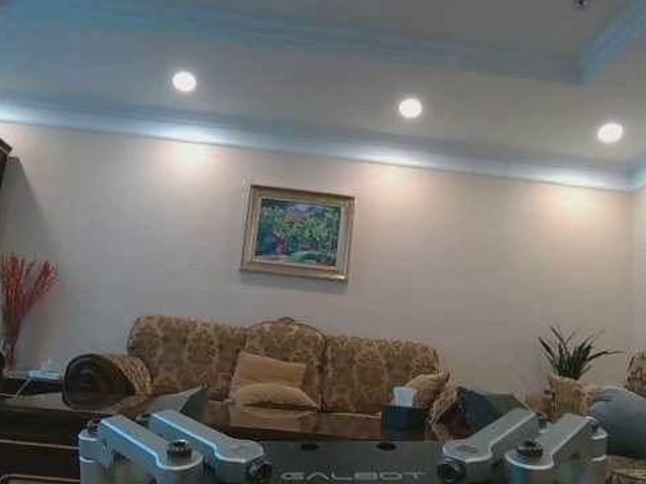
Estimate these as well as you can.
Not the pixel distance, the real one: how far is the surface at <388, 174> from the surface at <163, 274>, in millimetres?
1860 millimetres
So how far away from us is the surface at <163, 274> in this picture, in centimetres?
378.5 centimetres
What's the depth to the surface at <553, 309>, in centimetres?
399.8 centimetres
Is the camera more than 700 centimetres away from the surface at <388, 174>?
No
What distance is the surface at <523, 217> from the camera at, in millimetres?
4155 millimetres
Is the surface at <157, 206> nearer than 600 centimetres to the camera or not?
Yes
